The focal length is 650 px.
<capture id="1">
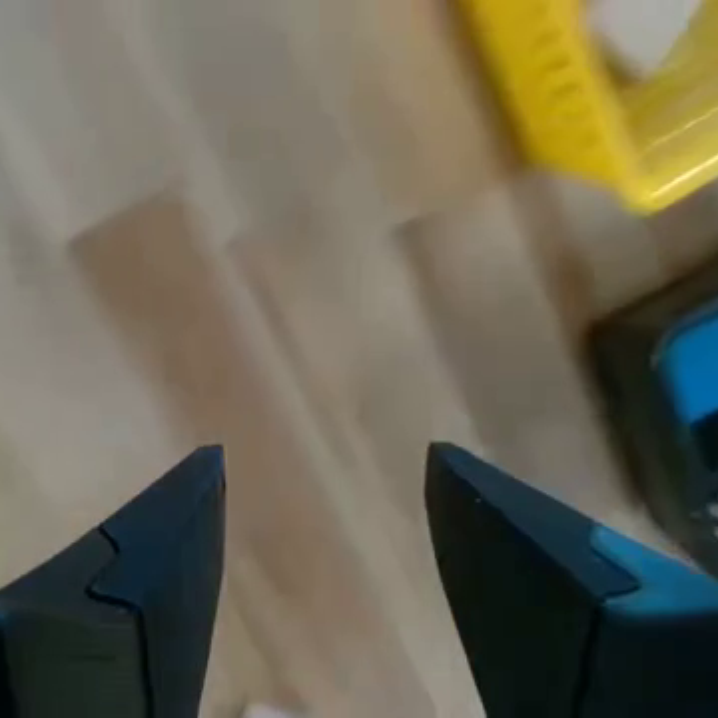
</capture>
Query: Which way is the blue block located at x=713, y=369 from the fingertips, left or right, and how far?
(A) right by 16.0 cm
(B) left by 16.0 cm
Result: A
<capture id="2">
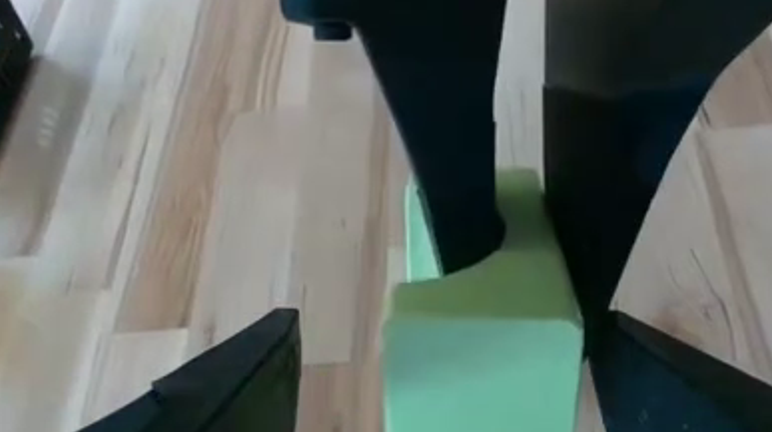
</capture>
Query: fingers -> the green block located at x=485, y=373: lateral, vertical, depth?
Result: right by 0.3 cm, then down by 0.0 cm, then back by 0.9 cm
